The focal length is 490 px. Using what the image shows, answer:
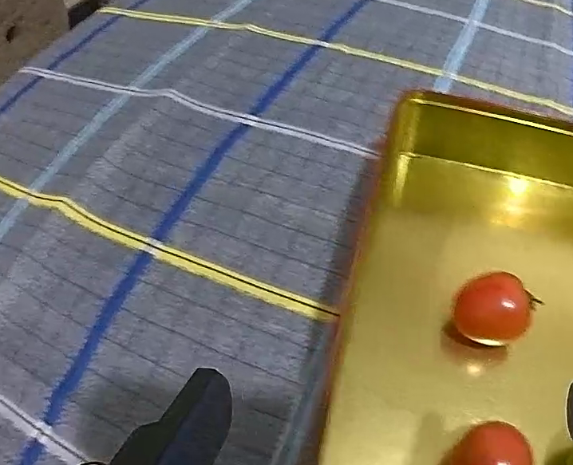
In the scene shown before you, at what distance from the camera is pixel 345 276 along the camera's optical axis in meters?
0.23

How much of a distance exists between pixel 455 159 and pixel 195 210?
0.15 m

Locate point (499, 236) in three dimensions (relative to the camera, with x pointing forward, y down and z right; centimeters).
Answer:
(23.9, 0.2, 11.1)

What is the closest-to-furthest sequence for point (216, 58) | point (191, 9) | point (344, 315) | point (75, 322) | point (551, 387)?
point (344, 315) < point (551, 387) < point (75, 322) < point (216, 58) < point (191, 9)

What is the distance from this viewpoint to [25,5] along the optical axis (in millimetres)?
1269

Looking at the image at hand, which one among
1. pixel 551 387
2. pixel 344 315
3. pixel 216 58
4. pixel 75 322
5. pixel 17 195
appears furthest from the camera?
pixel 216 58

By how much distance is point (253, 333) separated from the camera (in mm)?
214

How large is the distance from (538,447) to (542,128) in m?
0.17

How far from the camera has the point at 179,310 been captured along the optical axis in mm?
223

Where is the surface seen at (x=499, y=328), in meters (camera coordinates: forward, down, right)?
(0.185, 0.040, 0.086)

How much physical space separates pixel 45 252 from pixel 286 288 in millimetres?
138

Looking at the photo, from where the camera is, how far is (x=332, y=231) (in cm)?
24.7

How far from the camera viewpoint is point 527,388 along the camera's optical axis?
7.33 inches

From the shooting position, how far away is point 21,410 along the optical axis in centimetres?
19.3

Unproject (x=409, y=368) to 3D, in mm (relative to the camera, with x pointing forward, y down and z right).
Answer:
(198, 58, 51)

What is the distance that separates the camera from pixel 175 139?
0.30 metres

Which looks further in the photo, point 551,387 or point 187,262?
point 187,262

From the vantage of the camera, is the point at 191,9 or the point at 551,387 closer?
the point at 551,387

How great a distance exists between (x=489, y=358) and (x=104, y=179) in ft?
0.76

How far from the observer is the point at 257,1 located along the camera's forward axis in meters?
0.43

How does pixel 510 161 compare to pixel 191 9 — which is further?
pixel 191 9

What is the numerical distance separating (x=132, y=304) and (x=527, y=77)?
0.32m

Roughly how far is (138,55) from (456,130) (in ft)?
0.86
